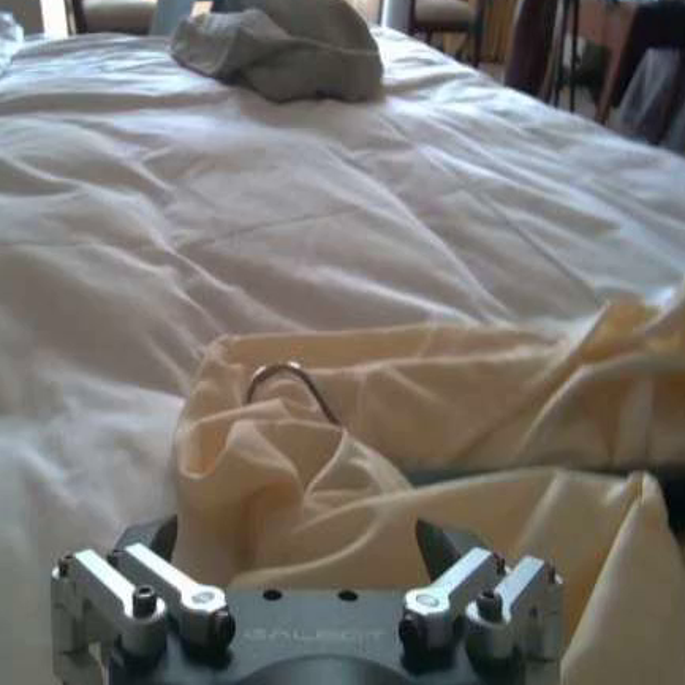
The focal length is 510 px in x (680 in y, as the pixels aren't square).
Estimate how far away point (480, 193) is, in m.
0.636
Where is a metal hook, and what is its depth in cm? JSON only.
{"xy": [291, 367], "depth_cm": 36.8}
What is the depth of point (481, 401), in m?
0.364
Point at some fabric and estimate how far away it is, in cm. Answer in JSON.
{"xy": [288, 38], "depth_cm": 96.4}
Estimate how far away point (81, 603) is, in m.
0.145
